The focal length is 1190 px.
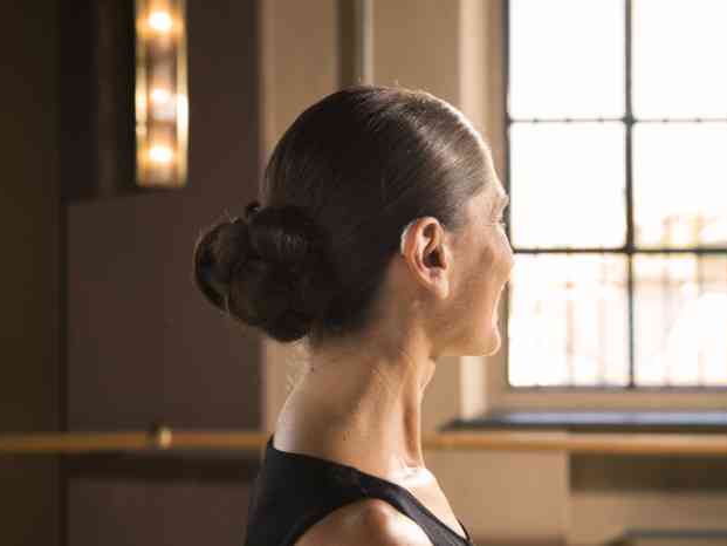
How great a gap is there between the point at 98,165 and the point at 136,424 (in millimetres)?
842

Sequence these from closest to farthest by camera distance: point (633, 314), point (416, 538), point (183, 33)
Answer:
point (416, 538) < point (183, 33) < point (633, 314)

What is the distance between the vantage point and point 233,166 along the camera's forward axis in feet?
12.5

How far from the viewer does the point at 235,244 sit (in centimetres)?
98

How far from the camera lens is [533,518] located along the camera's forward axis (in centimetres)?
374

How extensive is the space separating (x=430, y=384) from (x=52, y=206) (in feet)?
4.50

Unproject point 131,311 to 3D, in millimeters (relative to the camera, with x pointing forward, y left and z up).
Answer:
(3884, 752, -123)

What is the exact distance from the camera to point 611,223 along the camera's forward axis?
158 inches

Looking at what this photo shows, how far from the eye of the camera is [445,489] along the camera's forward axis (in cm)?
376

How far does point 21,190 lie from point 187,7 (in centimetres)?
81

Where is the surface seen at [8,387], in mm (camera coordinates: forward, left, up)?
(3892, 1152, -371)

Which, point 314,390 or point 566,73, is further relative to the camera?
point 566,73

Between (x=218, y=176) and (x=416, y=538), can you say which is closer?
(x=416, y=538)

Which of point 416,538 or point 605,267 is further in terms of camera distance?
point 605,267

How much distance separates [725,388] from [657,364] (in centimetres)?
23

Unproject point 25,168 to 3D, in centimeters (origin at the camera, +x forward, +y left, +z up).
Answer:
(392, 111, 34)

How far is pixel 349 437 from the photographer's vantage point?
85 centimetres

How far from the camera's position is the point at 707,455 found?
376 centimetres

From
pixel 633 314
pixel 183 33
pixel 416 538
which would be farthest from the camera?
pixel 633 314

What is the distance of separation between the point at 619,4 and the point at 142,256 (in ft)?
5.92

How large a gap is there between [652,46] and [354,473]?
11.3 ft

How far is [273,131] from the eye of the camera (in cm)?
379

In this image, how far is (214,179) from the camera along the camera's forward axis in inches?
151
